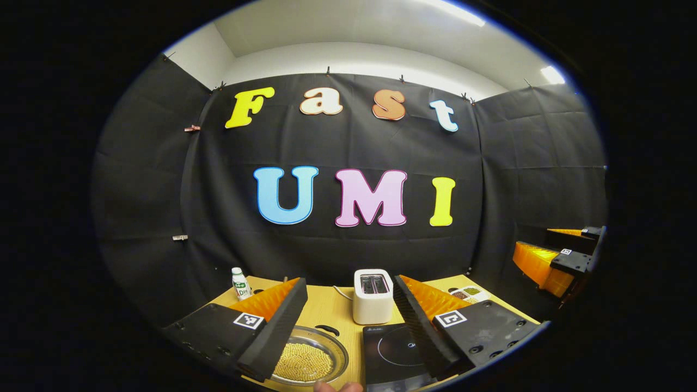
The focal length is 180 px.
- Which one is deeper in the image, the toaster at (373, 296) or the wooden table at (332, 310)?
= wooden table
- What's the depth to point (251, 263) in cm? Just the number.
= 77.2
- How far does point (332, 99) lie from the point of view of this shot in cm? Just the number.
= 78.0
